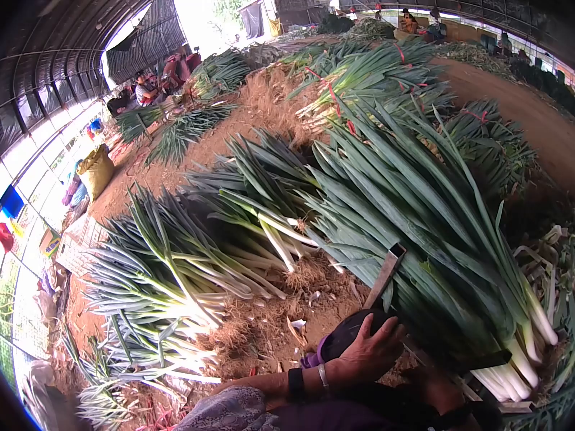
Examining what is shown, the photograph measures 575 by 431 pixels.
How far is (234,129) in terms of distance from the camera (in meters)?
1.94

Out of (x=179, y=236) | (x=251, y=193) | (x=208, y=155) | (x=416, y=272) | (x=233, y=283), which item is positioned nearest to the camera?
(x=416, y=272)

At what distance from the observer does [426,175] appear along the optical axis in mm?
370

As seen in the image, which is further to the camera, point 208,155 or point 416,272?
point 208,155

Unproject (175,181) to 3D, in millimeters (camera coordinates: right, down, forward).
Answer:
(-939, -276, 1662)

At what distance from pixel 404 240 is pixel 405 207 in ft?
0.20

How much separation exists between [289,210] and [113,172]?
308.8cm

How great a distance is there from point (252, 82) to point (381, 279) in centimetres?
247.1

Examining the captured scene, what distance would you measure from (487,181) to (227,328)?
1.22 metres

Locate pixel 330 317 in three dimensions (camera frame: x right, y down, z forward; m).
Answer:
(0.157, 0.385, 0.761)

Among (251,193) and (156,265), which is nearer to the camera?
(156,265)

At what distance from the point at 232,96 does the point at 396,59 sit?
232.0cm

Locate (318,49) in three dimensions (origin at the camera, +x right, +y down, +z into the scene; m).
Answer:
(0.289, -1.674, 1.755)

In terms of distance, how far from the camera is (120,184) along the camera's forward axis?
2.12m

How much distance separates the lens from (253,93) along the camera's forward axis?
2171 mm

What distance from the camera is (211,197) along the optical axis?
1017mm

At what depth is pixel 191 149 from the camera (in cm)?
196.7

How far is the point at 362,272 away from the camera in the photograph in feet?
1.94

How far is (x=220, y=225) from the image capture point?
102.8cm

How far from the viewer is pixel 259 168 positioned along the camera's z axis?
102.0 cm

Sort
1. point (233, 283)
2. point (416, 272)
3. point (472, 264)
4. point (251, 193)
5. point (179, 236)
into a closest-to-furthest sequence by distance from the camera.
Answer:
1. point (472, 264)
2. point (416, 272)
3. point (233, 283)
4. point (179, 236)
5. point (251, 193)

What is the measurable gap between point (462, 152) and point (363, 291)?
31.44 inches

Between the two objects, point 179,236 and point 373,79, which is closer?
point 179,236
